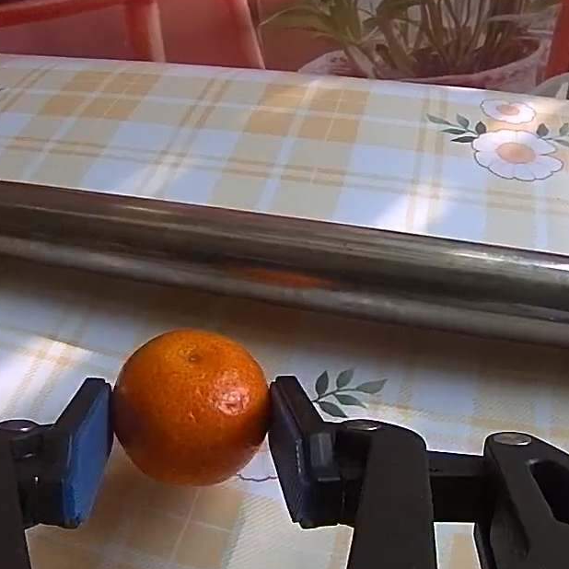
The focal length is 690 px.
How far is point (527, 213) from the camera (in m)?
0.24
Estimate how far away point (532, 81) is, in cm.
77.9
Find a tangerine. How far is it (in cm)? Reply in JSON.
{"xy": [188, 394], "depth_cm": 12.5}
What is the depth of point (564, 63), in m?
0.79
